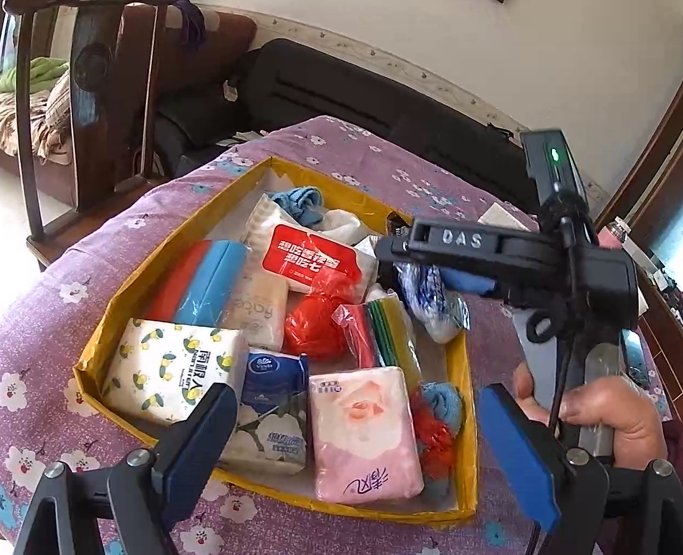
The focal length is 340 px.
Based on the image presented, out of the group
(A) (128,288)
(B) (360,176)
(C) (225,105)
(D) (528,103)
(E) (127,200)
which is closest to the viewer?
(A) (128,288)

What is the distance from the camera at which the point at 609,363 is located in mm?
132

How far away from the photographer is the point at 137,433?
4.53 inches

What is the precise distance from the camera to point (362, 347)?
212 mm

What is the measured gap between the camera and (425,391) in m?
0.21

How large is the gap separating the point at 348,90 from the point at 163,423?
164.1 cm

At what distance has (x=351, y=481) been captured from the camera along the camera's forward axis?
0.15 meters

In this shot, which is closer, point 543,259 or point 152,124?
point 543,259

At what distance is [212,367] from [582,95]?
6.989 feet

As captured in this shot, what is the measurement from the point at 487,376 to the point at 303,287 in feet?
0.65

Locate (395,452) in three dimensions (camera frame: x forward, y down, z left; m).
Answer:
(0.157, 0.092, -0.027)

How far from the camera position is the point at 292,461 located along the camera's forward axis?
0.15 meters

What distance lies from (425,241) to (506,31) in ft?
6.14

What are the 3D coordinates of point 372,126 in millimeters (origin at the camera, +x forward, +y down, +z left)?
(1486, -724, -140)

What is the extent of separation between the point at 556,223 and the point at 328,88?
158.6cm

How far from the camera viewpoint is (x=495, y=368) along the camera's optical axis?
309mm

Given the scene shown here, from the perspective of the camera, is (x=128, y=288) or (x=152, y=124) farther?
(x=152, y=124)

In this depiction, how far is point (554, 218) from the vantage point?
0.14 m

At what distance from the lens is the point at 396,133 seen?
1475 millimetres

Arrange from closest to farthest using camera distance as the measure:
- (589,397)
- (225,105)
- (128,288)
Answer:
(589,397) → (128,288) → (225,105)

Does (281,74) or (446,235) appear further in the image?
(281,74)

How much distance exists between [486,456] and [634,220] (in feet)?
5.62

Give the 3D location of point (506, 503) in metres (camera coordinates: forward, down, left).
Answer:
(0.192, 0.174, -0.127)
